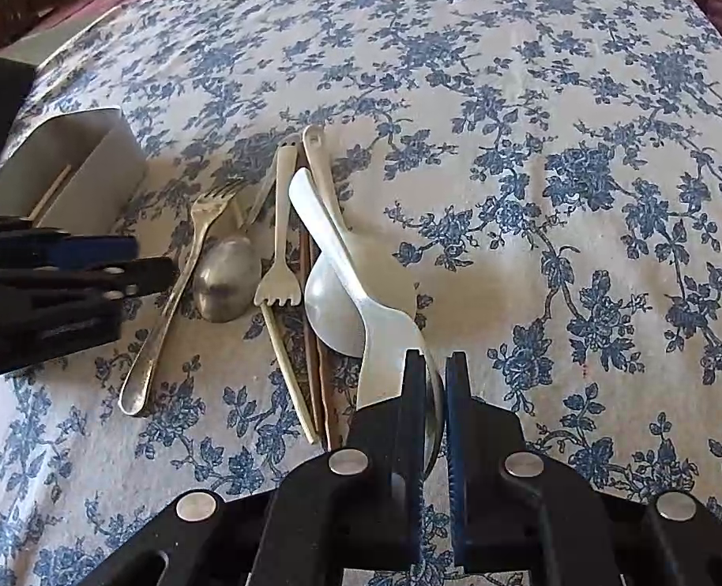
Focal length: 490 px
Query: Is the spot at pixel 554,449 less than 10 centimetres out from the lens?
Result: no
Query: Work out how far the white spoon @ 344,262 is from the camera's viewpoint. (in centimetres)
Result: 17.2
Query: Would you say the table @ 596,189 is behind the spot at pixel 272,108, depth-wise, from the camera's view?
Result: no
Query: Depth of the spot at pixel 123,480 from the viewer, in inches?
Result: 8.3
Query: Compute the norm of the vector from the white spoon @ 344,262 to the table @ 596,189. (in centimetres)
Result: 18.6
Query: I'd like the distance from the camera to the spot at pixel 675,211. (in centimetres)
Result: 24.8
